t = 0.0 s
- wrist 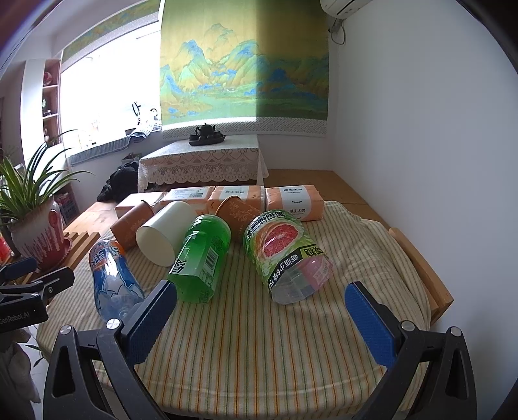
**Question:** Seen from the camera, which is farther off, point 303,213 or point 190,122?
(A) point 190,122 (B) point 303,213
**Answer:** (A) point 190,122

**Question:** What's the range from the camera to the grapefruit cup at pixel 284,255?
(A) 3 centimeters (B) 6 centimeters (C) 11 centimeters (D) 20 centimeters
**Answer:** (D) 20 centimeters

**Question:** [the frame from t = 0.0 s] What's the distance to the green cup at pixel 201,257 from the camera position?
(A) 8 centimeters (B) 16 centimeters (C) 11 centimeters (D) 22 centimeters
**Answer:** (D) 22 centimeters

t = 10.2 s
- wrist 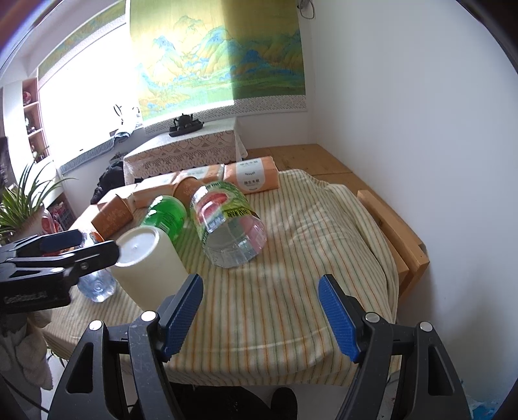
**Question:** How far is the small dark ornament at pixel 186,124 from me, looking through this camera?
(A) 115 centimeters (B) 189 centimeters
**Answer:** (A) 115 centimeters

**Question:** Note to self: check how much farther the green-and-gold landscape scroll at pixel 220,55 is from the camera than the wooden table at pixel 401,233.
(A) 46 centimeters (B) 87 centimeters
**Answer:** (B) 87 centimeters

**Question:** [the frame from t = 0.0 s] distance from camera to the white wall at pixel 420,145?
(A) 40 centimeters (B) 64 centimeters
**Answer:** (B) 64 centimeters

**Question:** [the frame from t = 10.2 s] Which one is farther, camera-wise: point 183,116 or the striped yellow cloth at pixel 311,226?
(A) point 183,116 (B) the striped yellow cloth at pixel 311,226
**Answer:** (A) point 183,116

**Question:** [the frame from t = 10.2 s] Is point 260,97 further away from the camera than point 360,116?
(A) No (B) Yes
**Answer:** (B) Yes

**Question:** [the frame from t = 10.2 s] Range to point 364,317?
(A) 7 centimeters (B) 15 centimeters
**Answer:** (A) 7 centimeters

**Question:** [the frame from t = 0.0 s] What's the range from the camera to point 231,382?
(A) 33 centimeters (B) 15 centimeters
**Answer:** (B) 15 centimeters

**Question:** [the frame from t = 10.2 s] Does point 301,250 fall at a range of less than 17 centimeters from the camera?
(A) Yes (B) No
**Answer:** (B) No

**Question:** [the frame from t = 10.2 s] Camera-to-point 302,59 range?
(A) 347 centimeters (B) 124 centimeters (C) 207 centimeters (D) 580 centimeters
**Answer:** (B) 124 centimeters

